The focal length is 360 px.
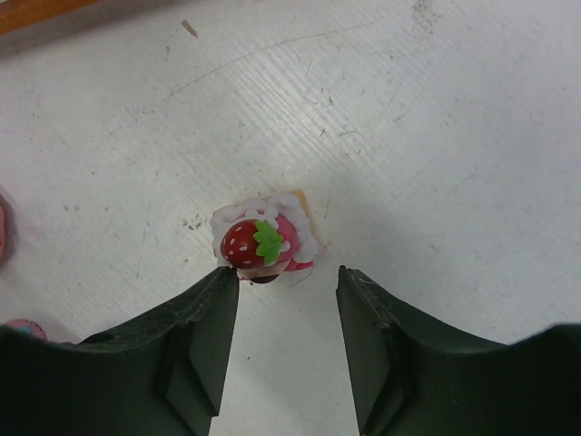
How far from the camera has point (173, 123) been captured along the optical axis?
0.690ft

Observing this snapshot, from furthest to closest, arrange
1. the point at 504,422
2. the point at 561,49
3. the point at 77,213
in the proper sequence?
the point at 77,213 > the point at 561,49 > the point at 504,422

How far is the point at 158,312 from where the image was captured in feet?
0.313

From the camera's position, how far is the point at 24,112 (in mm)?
219

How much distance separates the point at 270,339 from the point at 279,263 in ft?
0.274

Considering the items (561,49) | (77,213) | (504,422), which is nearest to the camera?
(504,422)

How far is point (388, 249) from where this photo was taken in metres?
0.205

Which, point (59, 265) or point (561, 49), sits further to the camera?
point (59, 265)

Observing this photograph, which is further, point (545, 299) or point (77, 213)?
point (77, 213)

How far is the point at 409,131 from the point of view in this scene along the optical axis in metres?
0.197

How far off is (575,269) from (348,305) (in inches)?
5.71

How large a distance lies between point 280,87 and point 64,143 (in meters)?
0.137

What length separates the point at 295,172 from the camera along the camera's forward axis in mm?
206

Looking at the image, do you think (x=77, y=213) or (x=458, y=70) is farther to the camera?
(x=77, y=213)

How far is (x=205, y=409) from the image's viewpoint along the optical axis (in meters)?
0.114

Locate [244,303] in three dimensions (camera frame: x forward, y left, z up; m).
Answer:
(0.216, 0.027, -0.053)

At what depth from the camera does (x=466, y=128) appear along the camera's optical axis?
0.637 feet

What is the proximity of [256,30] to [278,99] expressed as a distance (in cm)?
4.1

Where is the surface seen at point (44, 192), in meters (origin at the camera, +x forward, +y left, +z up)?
(0.223, 0.154, 0.016)

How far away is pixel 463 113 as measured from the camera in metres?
0.193

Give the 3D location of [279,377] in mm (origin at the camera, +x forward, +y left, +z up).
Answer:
(218, 6, -99)

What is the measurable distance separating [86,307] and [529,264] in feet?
0.878

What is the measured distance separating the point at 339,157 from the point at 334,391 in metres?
0.140
